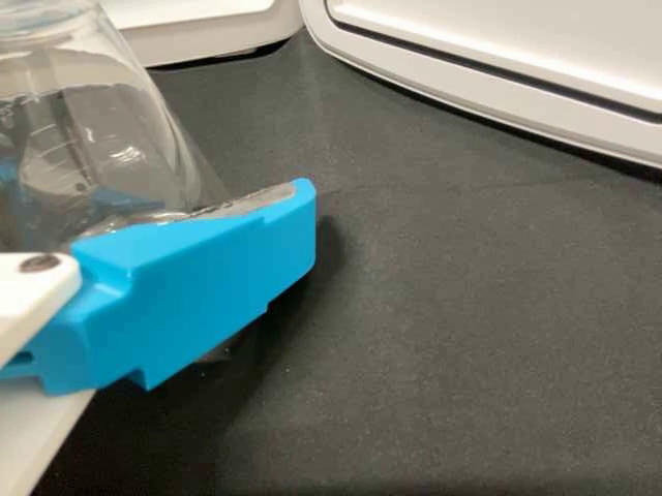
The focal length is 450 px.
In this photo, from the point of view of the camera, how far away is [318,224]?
192 mm

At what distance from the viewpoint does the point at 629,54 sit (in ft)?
0.607

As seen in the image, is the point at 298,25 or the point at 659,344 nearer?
the point at 659,344

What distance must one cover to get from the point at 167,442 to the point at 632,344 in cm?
14.6

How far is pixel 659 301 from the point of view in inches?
6.17

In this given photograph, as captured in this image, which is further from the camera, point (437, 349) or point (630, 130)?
point (630, 130)

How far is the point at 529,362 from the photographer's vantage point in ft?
0.466

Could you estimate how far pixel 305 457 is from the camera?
12.5cm

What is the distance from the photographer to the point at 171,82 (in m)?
0.298

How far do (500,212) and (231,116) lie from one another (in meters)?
0.159

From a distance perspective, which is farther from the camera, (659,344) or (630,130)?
(630,130)

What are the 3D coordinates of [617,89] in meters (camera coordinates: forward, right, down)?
(0.191, 0.122, -0.067)

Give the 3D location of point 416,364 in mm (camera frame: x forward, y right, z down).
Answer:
(143, 28, 37)

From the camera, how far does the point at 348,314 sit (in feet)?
0.518

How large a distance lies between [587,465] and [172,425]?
0.376 feet

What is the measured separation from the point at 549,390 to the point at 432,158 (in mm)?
124

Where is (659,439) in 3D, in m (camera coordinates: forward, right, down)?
(0.124, 0.091, 0.052)

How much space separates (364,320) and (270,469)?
56 mm

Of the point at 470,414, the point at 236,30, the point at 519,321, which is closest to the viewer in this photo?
the point at 470,414

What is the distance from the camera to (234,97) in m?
0.279

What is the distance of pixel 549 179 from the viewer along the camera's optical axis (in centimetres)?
20.7

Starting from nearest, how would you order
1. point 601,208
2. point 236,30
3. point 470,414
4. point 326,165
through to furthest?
point 470,414
point 601,208
point 326,165
point 236,30

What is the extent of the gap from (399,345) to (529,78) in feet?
0.493
